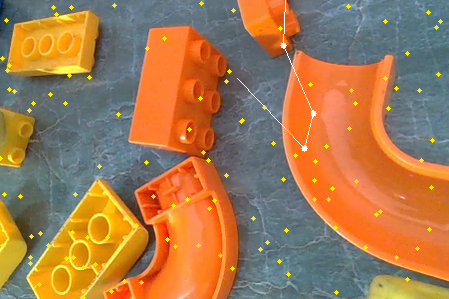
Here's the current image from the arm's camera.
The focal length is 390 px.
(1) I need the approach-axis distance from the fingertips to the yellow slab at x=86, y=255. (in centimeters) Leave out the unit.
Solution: 7.0
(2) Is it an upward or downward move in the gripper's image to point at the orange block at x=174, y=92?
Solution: up
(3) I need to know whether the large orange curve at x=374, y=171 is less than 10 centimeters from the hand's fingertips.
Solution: yep
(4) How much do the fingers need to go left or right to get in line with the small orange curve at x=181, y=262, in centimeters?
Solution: 0.5 right
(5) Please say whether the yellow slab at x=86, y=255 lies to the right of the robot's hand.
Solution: nope
